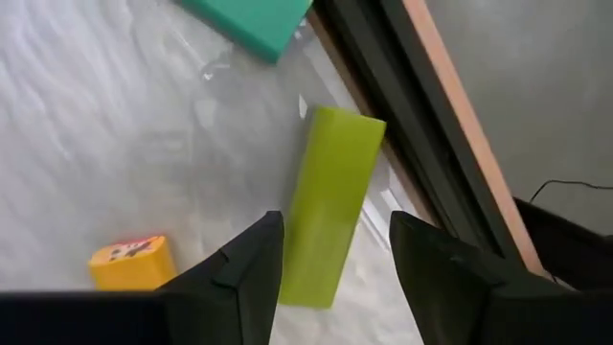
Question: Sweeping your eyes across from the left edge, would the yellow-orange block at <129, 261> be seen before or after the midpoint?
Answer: before

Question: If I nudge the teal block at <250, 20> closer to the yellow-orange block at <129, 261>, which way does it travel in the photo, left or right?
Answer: left

